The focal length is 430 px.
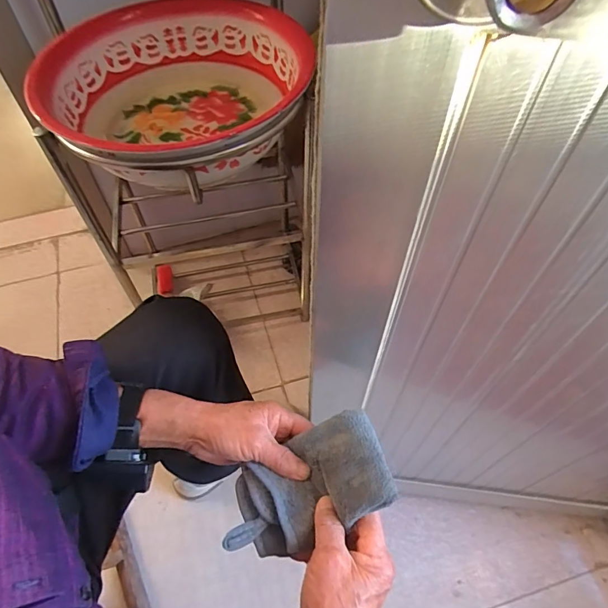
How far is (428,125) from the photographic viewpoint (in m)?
0.211

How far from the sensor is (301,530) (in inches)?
15.22

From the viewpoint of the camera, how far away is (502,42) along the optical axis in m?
0.187

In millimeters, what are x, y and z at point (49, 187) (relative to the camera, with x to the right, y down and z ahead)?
(-831, -380, 1361)

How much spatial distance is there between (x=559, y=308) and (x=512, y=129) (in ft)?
0.551

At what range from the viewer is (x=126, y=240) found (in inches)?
39.71

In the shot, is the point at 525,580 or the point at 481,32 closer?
the point at 481,32

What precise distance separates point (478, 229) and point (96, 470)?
1.372ft

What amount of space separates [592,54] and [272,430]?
1.266ft

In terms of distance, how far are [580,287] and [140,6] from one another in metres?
0.768

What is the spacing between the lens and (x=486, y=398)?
47.1 cm

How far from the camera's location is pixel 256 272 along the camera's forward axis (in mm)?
1179

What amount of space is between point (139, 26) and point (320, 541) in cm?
78.1

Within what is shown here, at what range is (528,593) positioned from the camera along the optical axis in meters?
0.771

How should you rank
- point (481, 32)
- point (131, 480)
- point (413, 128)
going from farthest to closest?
point (131, 480)
point (413, 128)
point (481, 32)

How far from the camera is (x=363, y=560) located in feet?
1.174

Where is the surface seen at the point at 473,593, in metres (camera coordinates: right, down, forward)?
(0.296, 0.510, 0.772)

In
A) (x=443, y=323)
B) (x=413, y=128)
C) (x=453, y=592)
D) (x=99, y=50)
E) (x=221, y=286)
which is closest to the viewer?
(x=413, y=128)

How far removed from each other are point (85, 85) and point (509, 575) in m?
1.104

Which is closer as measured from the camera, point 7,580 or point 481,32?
point 481,32

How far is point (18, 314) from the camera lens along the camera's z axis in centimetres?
114.8

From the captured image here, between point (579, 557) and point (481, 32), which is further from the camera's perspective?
point (579, 557)

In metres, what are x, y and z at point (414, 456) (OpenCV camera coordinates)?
(0.167, 0.234, 0.668)
